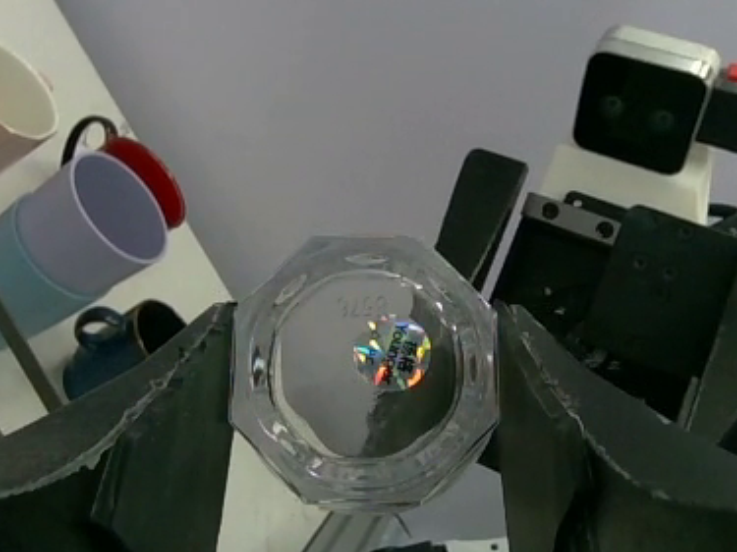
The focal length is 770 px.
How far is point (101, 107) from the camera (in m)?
0.822
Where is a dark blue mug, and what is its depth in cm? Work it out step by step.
Position in the image: (114, 340)
Edges: (68, 361), (166, 307)
Size in the image = sqrt((166 - 68)^2 + (361 - 307)^2) = 112 px
True size: about 7.8 cm
Depth = focal length * true size / size in the image = 770 * 7.8 / 112 = 53.6 cm
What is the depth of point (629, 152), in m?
0.278
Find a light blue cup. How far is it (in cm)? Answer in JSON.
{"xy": [36, 305], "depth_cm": 45.6}
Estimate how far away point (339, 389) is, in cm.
14.1
